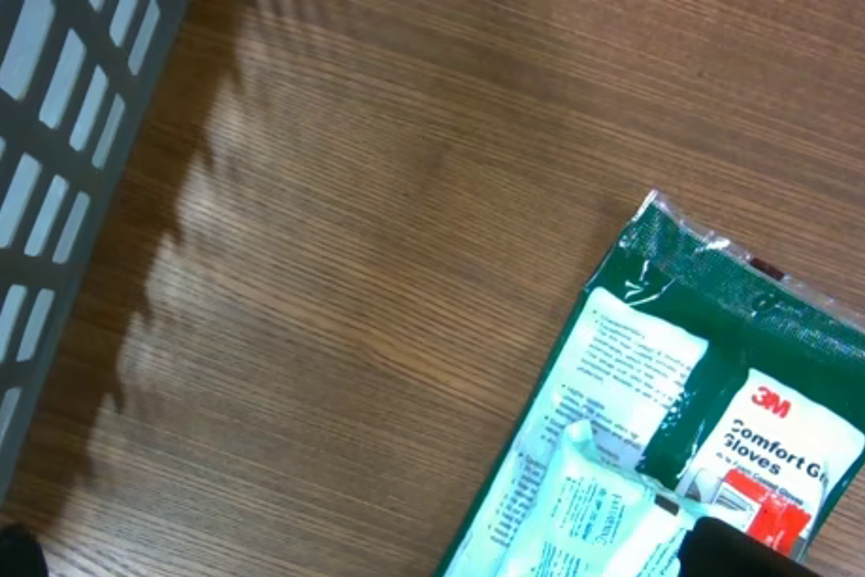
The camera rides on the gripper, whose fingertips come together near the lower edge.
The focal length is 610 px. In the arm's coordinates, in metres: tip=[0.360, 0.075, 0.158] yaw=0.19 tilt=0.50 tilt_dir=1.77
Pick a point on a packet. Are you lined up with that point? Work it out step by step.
Packet: at (728, 378)
Going straight down, the gripper lands at: (362, 435)
Error right in the image ≈ 0.152 m
Error up in the image ≈ 0.026 m
Image right, in the arm's axes = (cos(yaw), sin(yaw)) = (cos(0.19), sin(0.19)) = (0.982, 0.189)
Image up, in the arm's axes = (-sin(yaw), cos(yaw)) = (-0.189, 0.982)
Move = error right * image right + error up * image up = 0.152 * (0.982, 0.189) + 0.026 * (-0.189, 0.982) = (0.144, 0.054) m
Goal = tip + move = (0.360, 0.075) + (0.144, 0.054) = (0.504, 0.129) m
Distance to move = sqrt(0.144^2 + 0.054^2) = 0.154 m
Lined up (within 0.02 m)? 0.154 >= 0.02, so no
